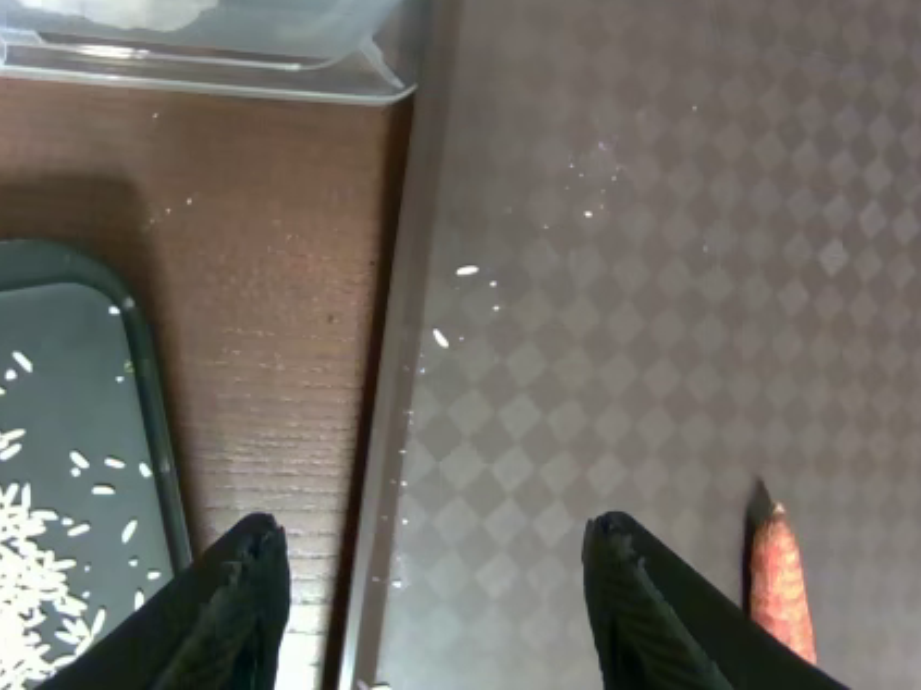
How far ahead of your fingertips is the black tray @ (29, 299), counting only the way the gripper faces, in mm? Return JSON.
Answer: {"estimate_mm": 101}
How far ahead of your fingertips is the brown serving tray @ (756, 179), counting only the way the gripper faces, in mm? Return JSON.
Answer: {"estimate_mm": 186}
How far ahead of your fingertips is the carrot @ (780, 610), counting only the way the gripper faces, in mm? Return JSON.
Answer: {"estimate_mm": 103}
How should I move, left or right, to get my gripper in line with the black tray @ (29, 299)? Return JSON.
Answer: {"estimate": "left"}
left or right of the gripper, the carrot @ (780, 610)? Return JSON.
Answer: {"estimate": "right"}
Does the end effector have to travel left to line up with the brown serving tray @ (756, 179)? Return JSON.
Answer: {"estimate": false}
